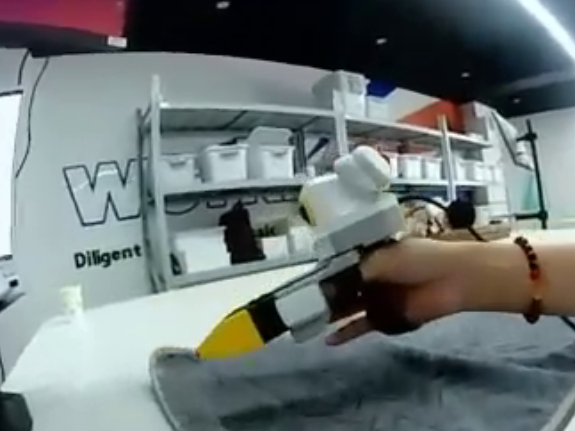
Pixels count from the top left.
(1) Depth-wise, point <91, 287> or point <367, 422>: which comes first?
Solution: point <367, 422>
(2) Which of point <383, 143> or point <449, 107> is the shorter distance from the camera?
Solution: point <383, 143>
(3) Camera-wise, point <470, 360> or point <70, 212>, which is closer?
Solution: point <470, 360>
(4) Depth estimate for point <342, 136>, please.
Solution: 9.7 ft
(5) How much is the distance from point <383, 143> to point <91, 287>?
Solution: 10.4 ft
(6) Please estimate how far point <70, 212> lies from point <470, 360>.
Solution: 9.1 ft
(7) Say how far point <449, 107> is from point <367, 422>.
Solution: 17.0 ft
